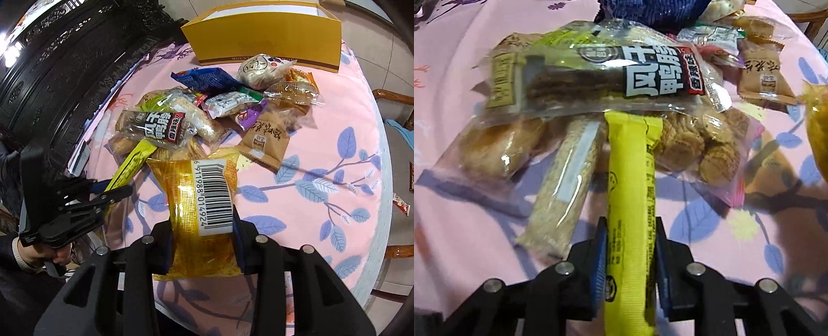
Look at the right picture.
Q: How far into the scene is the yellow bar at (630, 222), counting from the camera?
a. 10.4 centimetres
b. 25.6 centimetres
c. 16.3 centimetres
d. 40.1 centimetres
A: a
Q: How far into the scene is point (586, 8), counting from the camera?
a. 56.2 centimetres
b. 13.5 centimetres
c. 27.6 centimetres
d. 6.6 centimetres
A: c
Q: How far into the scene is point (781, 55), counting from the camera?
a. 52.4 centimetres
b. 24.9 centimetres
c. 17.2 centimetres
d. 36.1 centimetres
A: b
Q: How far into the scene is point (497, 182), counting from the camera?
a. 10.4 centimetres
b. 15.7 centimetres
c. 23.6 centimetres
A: b
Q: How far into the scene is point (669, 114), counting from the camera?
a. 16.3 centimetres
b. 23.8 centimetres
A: a
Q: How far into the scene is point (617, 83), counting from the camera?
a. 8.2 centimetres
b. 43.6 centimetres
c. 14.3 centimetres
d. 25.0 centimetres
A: c
